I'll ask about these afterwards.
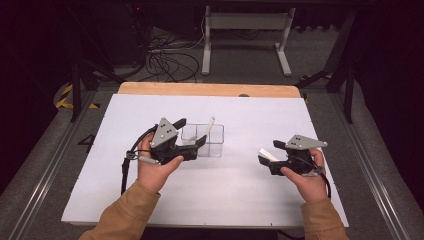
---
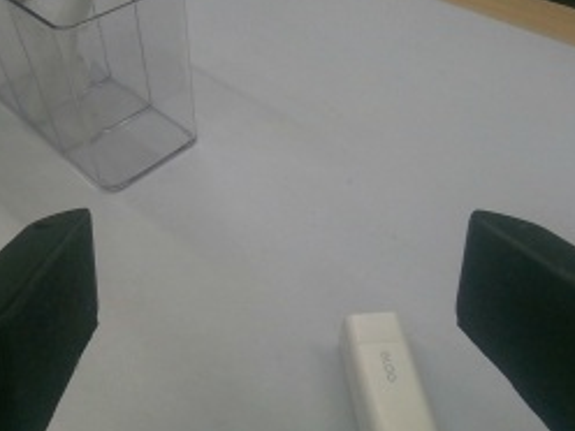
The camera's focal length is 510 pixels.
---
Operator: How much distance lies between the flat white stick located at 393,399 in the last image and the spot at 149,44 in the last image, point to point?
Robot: 16.2 cm
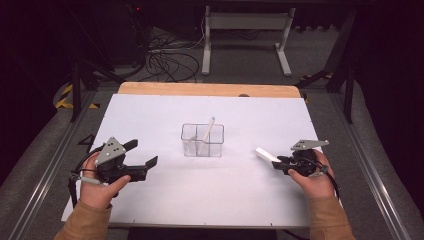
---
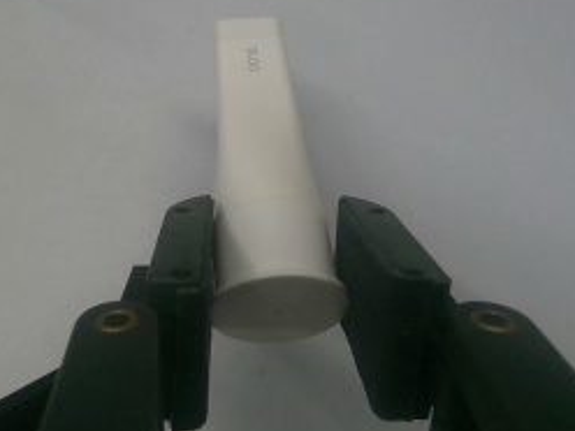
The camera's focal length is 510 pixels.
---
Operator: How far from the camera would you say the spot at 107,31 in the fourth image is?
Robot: 18.8 cm
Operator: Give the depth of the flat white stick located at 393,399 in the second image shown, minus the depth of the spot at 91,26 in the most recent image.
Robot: -2.9 cm
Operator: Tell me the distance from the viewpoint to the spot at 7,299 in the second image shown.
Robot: 6.2 cm
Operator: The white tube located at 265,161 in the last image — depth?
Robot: 10.0 cm
